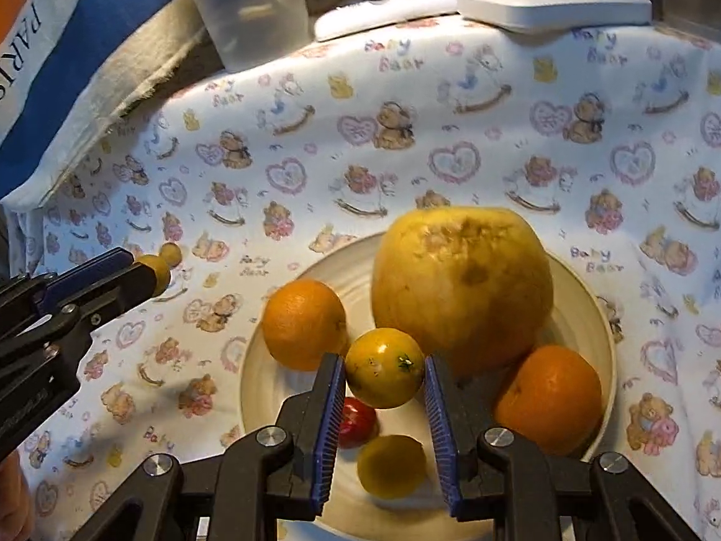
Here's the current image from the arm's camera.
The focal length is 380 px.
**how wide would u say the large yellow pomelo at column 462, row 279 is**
0.078 m

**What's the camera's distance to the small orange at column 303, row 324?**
0.184 m

